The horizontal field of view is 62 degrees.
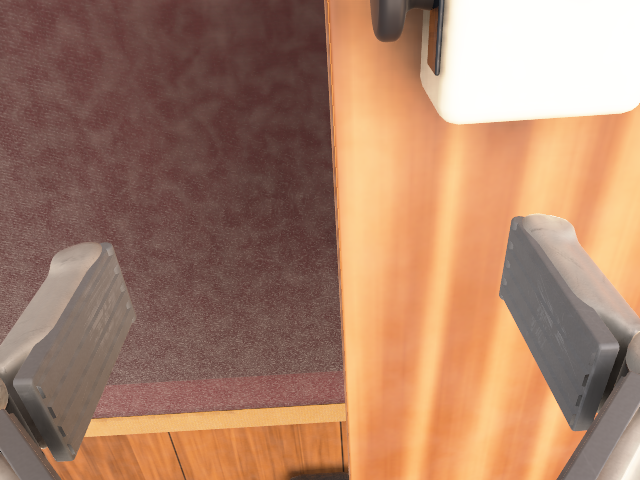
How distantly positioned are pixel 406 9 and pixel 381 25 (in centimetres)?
1.0

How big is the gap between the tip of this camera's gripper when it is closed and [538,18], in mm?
124

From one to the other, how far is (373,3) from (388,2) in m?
0.022

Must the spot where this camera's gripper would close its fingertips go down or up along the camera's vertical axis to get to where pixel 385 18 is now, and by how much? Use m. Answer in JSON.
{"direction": "up", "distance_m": 0.085}

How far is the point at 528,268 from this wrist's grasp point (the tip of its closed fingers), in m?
0.051

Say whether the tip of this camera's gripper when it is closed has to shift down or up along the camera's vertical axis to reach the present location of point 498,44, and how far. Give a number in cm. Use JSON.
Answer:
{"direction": "up", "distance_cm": 7.6}

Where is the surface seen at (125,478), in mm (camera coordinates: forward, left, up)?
(1738, 635, -778)

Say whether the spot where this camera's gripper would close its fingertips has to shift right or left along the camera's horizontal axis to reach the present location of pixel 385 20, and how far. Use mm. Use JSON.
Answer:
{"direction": "right", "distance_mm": 25}

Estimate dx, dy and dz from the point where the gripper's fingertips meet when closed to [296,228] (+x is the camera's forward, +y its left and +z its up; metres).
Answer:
(1.040, 0.050, 0.032)

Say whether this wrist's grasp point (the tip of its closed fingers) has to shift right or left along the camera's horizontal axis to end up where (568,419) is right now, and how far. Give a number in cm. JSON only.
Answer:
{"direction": "right", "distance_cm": 5.1}

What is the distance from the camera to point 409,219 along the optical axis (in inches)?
11.46

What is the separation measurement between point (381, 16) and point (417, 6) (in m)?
0.019

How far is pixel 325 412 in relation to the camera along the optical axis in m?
1.540

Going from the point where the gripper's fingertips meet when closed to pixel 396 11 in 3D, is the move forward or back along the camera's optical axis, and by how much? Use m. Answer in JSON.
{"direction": "forward", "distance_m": 0.050}

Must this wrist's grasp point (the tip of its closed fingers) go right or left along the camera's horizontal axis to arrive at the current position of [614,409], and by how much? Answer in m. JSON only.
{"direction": "right", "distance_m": 0.047}

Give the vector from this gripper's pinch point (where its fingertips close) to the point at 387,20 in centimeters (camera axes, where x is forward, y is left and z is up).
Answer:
(5.3, -2.5, 8.5)

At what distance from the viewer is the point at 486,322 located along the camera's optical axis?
33.6cm

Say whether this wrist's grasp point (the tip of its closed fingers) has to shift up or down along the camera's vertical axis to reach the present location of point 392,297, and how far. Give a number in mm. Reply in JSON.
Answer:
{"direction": "down", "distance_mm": 28}

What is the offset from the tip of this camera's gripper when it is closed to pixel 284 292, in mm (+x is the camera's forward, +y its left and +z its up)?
(1142, 84, -119)

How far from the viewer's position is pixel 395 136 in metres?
0.264
